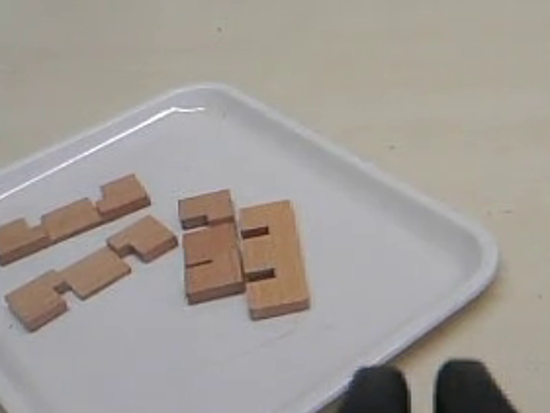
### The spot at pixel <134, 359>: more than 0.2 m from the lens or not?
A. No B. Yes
B

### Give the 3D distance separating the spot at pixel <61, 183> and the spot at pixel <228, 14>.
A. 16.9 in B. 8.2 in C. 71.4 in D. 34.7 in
B

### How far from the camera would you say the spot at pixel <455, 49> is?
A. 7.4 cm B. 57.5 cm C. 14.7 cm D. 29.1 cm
B

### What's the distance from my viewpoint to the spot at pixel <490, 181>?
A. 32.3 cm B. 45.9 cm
B

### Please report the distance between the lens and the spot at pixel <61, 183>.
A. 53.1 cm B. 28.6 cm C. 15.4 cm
A

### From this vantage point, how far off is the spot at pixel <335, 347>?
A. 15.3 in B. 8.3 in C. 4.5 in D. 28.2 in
A

